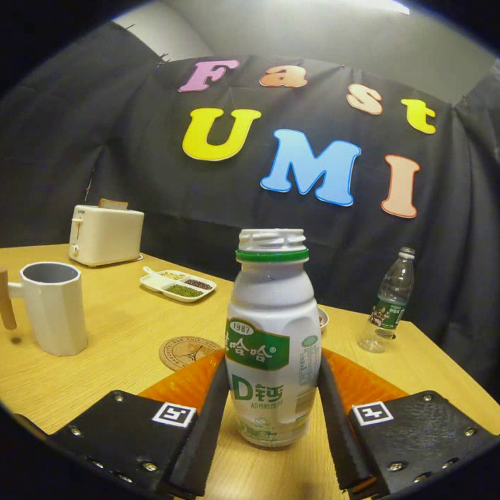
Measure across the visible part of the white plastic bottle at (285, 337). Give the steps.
Real span: about 4.9 cm
Edges: (226, 337), (320, 337)
Span in pixels = 320 - 226 = 94 px
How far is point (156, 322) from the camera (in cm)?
37.1
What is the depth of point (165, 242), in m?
0.99
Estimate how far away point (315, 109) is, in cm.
81.6
